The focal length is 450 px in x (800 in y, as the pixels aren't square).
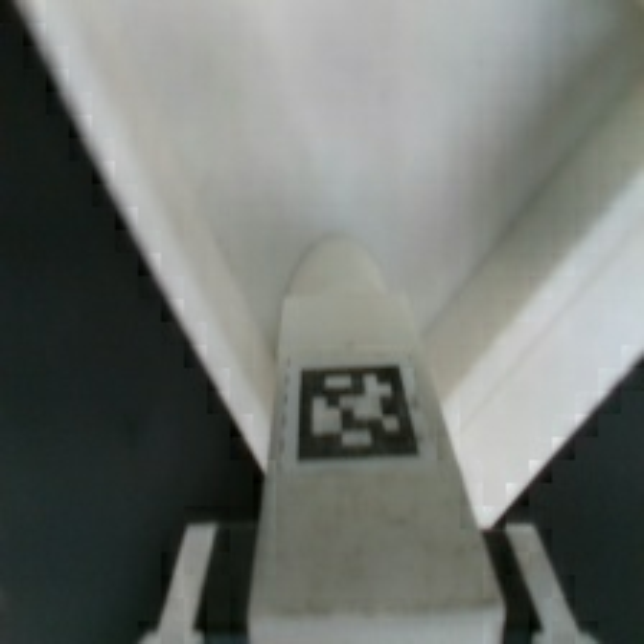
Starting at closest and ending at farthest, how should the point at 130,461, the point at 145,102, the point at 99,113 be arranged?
the point at 99,113, the point at 145,102, the point at 130,461

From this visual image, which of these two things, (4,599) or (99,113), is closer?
(99,113)

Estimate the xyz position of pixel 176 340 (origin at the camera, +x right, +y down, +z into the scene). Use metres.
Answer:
(-0.048, 0.004, 0.145)

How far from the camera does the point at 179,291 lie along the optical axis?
11.4 cm

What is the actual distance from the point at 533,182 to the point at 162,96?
11.1 cm

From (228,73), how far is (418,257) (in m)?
0.07

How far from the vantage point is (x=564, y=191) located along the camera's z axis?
0.436 feet

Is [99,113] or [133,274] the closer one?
[99,113]

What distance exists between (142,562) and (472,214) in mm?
130

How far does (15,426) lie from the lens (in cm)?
14.6

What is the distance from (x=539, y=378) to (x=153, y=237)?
103 mm

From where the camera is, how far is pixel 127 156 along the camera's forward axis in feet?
0.35

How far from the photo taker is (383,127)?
134 mm

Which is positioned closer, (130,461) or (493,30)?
(493,30)

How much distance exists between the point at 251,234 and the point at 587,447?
0.409 ft

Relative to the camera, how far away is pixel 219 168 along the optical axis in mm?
134

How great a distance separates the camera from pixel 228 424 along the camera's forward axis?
151 millimetres

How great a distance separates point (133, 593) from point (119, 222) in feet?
0.25

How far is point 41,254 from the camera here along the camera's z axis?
0.14m

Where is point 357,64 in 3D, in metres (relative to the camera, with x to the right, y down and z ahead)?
(0.009, -0.041, 0.130)

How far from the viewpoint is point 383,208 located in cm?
13.9

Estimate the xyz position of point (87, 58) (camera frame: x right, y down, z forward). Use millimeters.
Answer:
(-55, -33, 105)

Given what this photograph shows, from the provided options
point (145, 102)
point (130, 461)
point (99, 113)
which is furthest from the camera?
point (130, 461)
